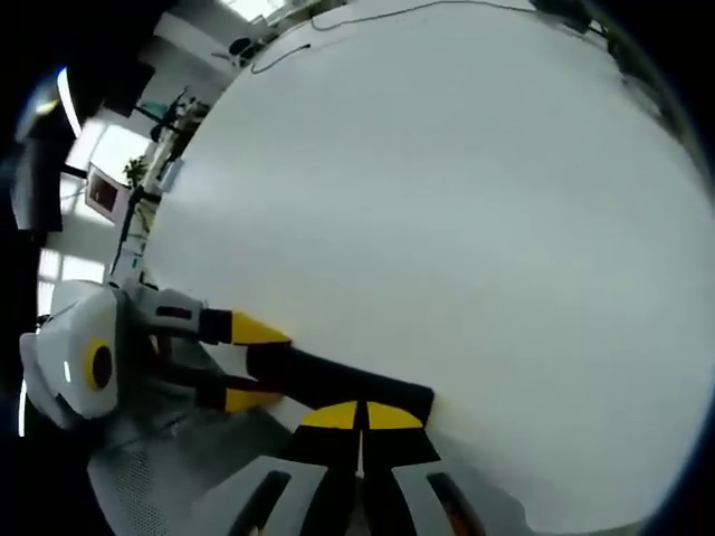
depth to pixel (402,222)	15.1 centimetres
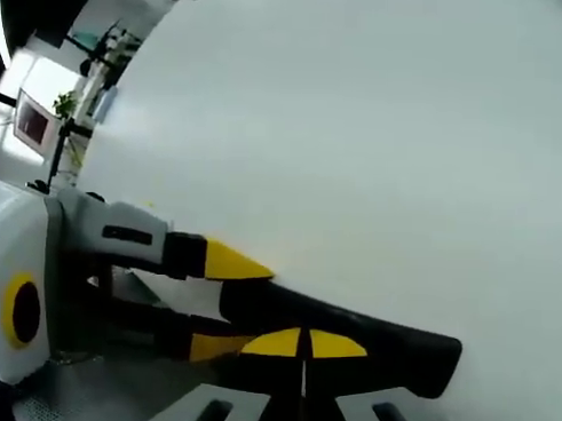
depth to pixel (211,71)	25.4 centimetres
